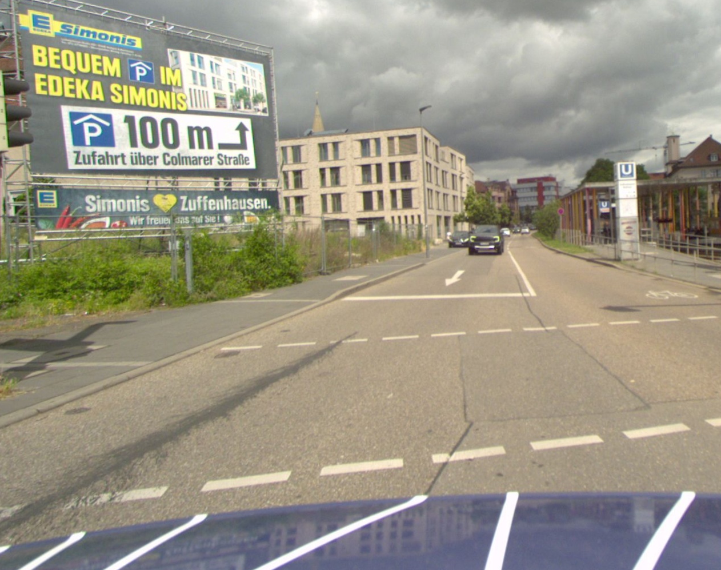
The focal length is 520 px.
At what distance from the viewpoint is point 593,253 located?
25.5 m

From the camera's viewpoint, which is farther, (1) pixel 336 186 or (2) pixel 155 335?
(1) pixel 336 186

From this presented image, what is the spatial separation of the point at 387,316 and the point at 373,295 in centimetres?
353

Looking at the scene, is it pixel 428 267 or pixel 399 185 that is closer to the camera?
pixel 428 267

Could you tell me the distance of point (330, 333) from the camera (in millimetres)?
9355

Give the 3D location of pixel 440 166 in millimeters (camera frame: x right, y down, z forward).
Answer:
(11543, -16692, 72428)

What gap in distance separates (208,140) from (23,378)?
34.0 ft

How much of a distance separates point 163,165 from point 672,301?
45.4ft

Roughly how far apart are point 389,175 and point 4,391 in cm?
6164

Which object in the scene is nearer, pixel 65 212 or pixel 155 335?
pixel 155 335

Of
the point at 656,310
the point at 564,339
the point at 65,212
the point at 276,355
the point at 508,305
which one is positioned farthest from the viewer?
the point at 65,212

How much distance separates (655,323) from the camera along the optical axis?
786 cm

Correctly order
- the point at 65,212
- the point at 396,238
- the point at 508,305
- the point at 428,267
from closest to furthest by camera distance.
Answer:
1. the point at 508,305
2. the point at 65,212
3. the point at 428,267
4. the point at 396,238

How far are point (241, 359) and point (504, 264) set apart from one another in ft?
54.2

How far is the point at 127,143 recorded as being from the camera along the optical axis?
1574 cm

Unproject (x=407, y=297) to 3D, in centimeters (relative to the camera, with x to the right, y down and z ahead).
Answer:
(129, 30, 1326)

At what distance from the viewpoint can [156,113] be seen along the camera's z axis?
16.0 meters

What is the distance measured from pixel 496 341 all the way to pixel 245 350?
366 centimetres

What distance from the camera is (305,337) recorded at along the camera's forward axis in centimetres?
917

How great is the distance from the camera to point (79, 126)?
15.2 metres

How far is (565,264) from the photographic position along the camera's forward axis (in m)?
21.3

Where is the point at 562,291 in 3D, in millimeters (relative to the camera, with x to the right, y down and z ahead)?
(5184, 213, 12626)

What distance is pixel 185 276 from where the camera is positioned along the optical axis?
514 inches
